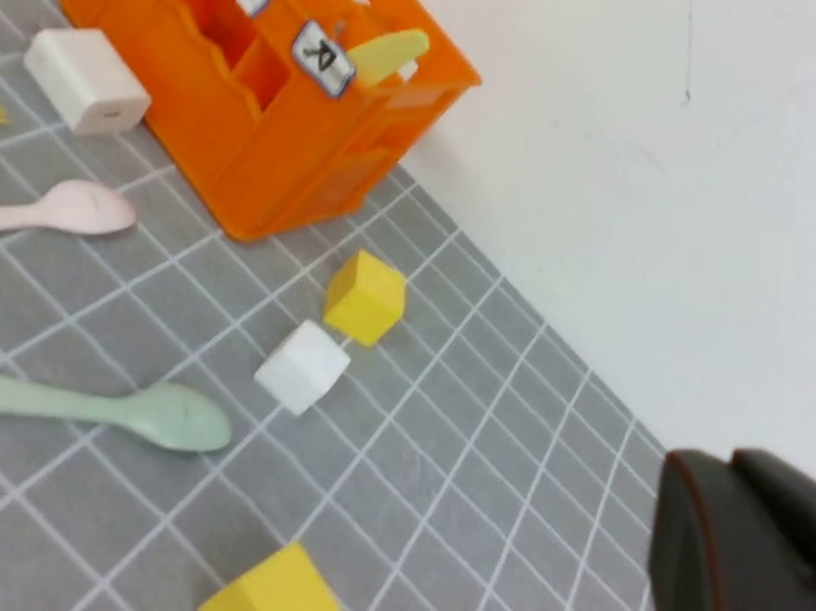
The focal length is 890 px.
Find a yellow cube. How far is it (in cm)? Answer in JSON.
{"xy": [365, 301], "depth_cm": 51.3}
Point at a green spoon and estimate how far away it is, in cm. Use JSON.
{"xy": [168, 415], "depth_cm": 39.7}
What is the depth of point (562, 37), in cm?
63.1
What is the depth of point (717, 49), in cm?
58.9
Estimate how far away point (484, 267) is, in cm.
68.8
